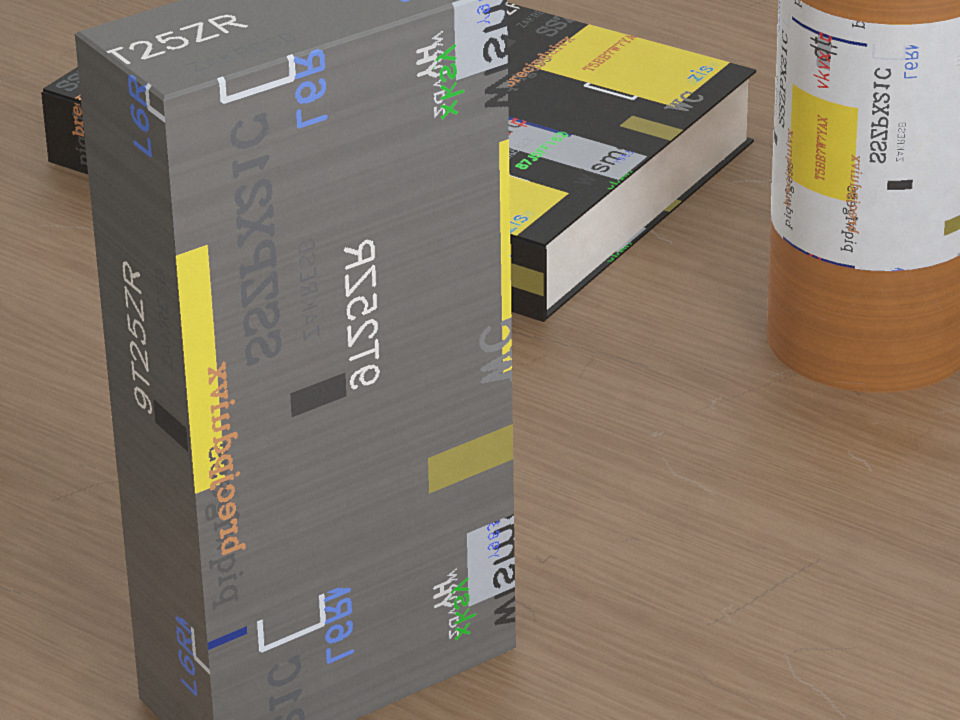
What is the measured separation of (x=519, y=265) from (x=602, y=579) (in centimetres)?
13.3

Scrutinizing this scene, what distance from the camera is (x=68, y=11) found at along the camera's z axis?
1.092m

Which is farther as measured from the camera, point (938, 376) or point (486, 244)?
point (938, 376)

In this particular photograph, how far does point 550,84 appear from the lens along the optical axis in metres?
0.984

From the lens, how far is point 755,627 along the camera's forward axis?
79.0 centimetres

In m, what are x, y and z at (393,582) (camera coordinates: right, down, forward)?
(-0.021, 0.053, 0.748)

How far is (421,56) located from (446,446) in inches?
4.10

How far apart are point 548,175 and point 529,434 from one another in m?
0.103

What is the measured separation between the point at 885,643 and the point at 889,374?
11.5 centimetres

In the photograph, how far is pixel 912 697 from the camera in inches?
30.15

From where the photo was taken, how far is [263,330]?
68.8 cm

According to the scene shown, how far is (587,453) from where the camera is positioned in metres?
0.857

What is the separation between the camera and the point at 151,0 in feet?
3.604

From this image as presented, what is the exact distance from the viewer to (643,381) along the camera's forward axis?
2.910 ft

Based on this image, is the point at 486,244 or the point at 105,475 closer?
the point at 486,244

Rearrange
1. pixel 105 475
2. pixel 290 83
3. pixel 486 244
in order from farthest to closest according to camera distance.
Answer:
pixel 105 475 > pixel 486 244 > pixel 290 83

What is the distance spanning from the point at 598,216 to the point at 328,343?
0.794 ft

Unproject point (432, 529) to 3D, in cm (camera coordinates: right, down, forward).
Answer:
(-1.1, 4.0, 74.7)

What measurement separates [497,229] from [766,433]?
173 millimetres

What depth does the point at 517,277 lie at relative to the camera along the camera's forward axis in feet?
2.992

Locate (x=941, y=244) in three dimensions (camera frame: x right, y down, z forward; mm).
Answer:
(127, -32, 858)

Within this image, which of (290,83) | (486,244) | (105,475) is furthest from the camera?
(105,475)

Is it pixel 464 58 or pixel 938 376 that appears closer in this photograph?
pixel 464 58
